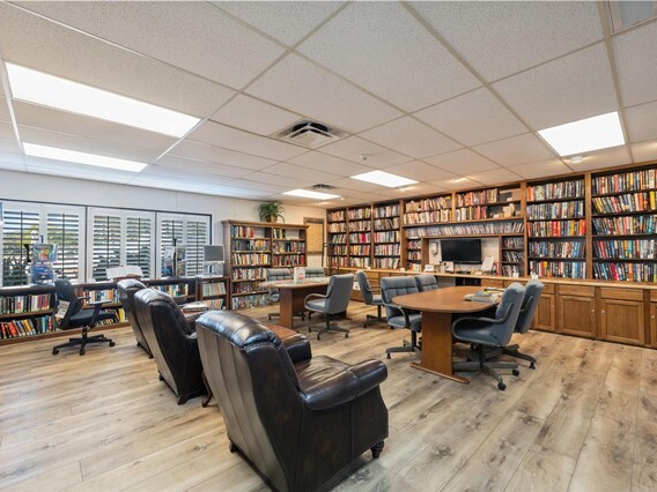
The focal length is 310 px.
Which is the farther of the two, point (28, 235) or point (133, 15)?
point (28, 235)

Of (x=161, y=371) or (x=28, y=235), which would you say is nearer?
(x=161, y=371)

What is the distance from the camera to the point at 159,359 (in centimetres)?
275

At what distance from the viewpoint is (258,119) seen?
9.09ft

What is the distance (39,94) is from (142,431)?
262 centimetres

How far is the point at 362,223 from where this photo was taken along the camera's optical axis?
7996 millimetres

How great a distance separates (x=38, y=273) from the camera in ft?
14.5

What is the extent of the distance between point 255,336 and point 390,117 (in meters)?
2.25

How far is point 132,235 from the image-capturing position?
219 inches

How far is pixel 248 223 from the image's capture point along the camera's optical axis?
22.3ft

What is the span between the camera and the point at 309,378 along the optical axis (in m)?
1.86

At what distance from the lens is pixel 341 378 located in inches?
65.9

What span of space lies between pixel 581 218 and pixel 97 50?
20.2 ft

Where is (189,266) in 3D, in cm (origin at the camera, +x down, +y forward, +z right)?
(42, 640, -290)

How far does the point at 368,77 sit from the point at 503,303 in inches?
94.1

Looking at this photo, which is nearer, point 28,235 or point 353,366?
point 353,366

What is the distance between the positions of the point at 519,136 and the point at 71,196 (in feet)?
20.9

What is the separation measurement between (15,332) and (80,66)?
425 centimetres

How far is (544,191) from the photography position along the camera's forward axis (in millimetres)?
5245

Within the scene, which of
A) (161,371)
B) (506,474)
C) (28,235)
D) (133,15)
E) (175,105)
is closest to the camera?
(133,15)

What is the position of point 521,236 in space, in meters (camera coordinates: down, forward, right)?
(-0.17, 5.47, 3.34)

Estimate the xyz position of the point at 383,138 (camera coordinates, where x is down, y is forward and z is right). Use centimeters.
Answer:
(-113, 326, 57)

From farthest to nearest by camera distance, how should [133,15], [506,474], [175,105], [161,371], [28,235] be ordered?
[28,235]
[161,371]
[175,105]
[506,474]
[133,15]
